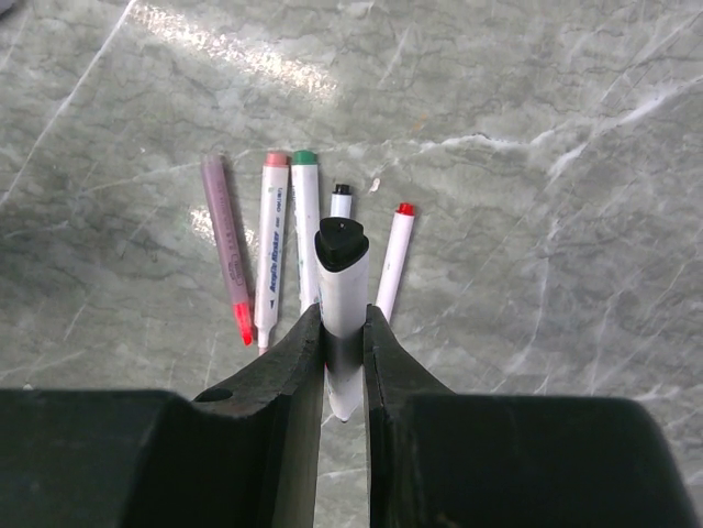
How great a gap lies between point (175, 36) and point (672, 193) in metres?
0.257

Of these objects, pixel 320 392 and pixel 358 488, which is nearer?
pixel 320 392

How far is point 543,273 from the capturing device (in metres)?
0.218

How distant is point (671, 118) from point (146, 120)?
0.260 meters

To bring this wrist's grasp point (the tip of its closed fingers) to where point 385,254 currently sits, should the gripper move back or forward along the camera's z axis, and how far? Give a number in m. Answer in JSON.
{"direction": "forward", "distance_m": 0.077}

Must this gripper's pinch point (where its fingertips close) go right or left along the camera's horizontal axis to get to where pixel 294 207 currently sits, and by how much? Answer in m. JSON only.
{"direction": "left", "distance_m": 0.028}

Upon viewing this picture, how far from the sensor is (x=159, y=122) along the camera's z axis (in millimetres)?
230

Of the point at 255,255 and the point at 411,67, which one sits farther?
the point at 255,255

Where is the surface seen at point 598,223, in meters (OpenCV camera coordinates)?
(0.116, -0.018, 0.209)

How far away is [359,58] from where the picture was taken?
20.9cm

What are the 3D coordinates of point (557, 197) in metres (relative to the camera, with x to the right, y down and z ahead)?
(0.096, -0.031, 0.209)

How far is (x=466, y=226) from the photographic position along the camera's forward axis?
21.8cm

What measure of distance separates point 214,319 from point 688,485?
27.6 centimetres

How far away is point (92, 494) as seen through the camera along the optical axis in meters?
0.030

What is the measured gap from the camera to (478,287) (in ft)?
0.735

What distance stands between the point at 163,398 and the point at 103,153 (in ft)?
0.819

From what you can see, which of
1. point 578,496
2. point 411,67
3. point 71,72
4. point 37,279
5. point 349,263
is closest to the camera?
point 578,496

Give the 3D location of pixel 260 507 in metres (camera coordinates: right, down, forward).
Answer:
(-0.015, 0.037, 0.064)

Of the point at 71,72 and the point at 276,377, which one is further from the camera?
the point at 71,72

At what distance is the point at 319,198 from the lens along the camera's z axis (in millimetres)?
223

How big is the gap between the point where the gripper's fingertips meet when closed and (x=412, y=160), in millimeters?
101

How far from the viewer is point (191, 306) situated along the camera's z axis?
0.821ft

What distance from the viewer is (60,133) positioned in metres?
0.240

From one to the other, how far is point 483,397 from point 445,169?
19.1 cm

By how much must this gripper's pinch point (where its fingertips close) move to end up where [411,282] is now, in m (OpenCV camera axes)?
(0.033, -0.008, 0.079)

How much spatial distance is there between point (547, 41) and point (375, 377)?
0.185m

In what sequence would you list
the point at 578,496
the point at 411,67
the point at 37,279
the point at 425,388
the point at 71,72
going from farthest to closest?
the point at 37,279
the point at 71,72
the point at 411,67
the point at 425,388
the point at 578,496
